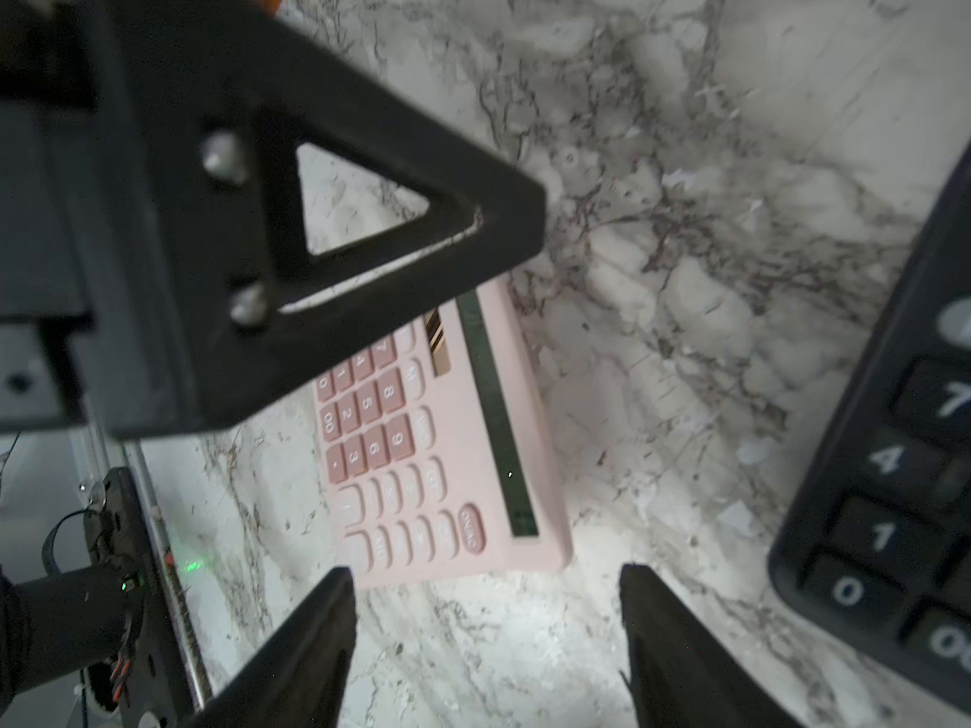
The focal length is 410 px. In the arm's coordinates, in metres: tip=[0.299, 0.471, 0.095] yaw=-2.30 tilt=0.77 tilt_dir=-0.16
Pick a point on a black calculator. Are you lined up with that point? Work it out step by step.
Black calculator: pixel (913, 554)
Spot straight below the gripper: (533, 555)
Error right in the image ≈ 0.092 m
Error up in the image ≈ 0.008 m
Image right, in the arm's axes = (cos(yaw), sin(yaw)) = (cos(-2.30), sin(-2.30)) = (-0.666, -0.746)
Image up, in the arm's axes = (-sin(yaw), cos(yaw)) = (0.746, -0.666)
Move = error right · image right + error up · image up = 0.092 · (-0.666, -0.746) + 0.008 · (0.746, -0.666) = (-0.055, -0.074) m
New position = tip + move = (0.299, 0.471) + (-0.055, -0.074) = (0.244, 0.397) m
Distance to move = √((-0.055)² + (-0.074)²) = 0.092 m
Lined up (within 0.02 m)? 0.092 ≥ 0.02, so no
